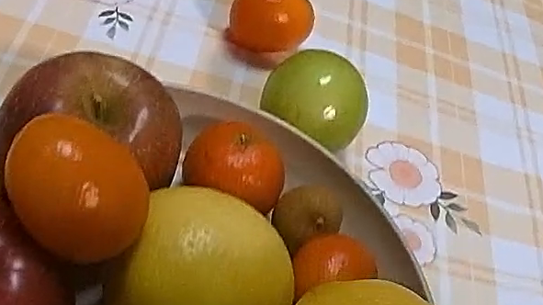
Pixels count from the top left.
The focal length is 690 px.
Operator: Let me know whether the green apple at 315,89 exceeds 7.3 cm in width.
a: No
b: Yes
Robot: a
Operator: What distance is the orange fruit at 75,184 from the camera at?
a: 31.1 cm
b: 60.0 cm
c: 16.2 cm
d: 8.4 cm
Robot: c
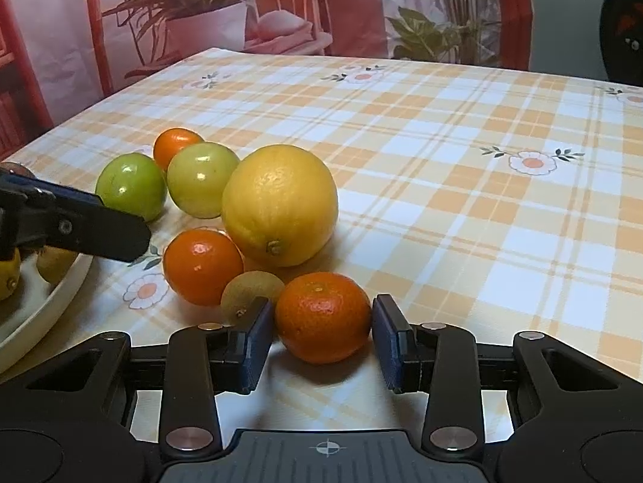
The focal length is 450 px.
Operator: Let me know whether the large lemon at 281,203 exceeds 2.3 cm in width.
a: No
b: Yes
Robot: b
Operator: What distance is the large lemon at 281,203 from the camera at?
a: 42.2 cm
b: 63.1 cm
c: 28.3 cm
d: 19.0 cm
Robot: d
